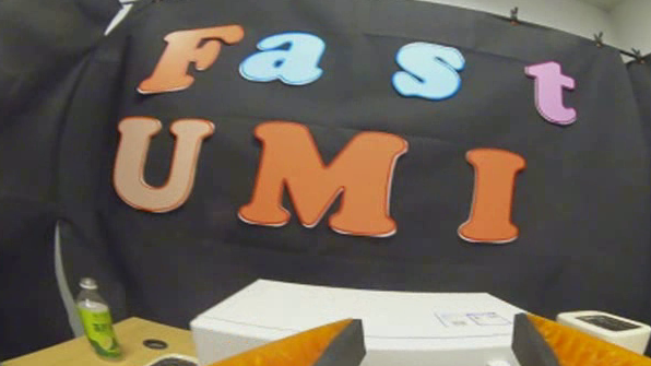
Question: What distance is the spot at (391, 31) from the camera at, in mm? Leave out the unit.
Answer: 952

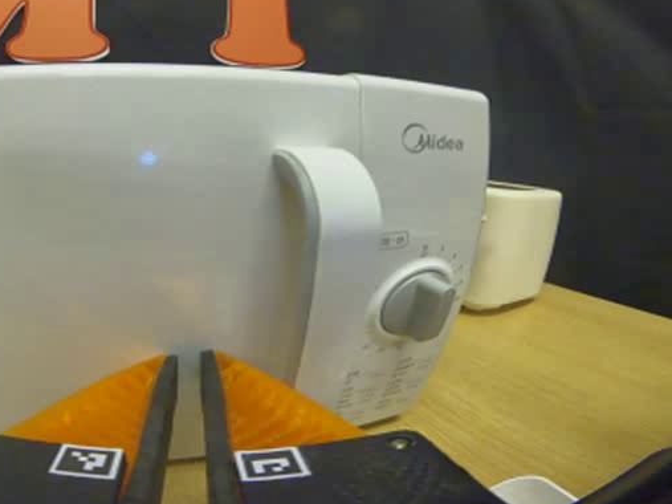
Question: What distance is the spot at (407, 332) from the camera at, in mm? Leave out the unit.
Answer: 200

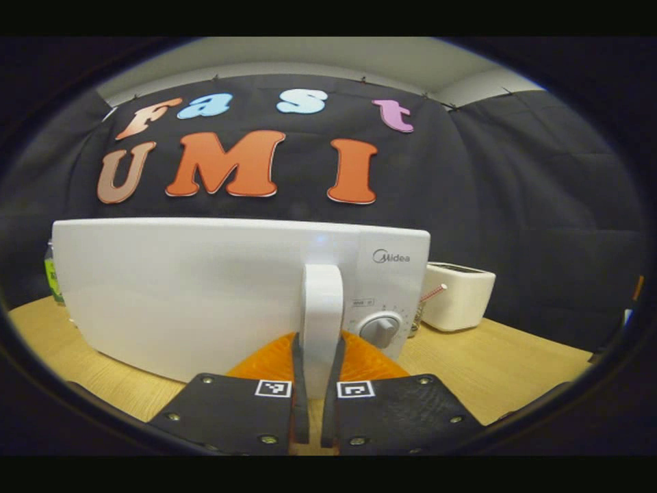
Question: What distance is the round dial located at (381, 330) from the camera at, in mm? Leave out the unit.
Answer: 176

